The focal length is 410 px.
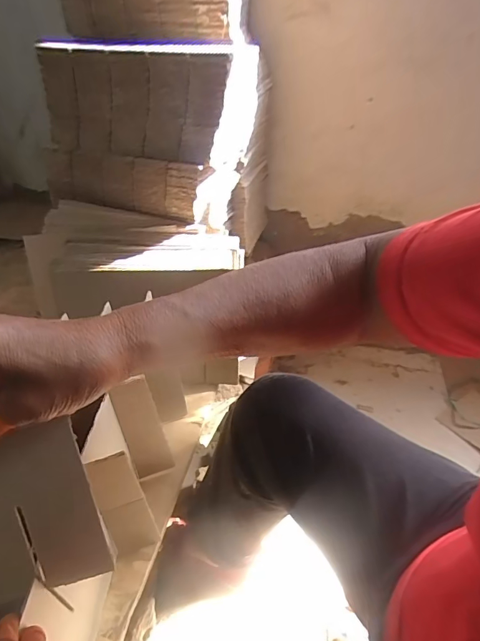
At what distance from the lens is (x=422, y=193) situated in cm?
103.6

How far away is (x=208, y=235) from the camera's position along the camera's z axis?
665 millimetres

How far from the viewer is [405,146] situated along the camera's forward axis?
0.990 meters

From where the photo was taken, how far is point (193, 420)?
0.584 m

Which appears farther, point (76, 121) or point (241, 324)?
point (76, 121)

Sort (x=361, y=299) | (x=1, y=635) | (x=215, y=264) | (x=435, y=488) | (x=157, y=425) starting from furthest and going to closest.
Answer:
1. (x=215, y=264)
2. (x=157, y=425)
3. (x=435, y=488)
4. (x=361, y=299)
5. (x=1, y=635)

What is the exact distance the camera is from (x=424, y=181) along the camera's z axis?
102.4 centimetres

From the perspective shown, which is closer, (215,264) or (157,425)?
(157,425)

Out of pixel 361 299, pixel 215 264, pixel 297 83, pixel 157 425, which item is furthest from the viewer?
pixel 297 83

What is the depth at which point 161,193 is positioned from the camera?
2.188 feet

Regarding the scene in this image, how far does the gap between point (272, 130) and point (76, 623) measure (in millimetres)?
908

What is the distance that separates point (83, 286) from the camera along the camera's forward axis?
60.3 cm

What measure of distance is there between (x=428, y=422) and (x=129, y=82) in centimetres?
94.7

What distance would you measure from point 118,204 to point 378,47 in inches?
21.28

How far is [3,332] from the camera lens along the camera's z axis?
0.192 meters

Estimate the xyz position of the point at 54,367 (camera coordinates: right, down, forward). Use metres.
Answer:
(-0.099, 0.028, 0.200)

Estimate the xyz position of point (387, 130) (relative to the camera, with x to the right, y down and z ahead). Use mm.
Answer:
(278, -348, 969)

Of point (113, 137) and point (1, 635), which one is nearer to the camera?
point (1, 635)

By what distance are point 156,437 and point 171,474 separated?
0.070 m

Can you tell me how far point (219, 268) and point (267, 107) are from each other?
439 millimetres

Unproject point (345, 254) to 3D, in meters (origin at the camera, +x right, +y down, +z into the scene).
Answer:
(0.070, -0.038, 0.322)

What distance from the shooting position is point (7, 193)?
1068 millimetres

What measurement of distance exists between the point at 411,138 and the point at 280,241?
324 millimetres
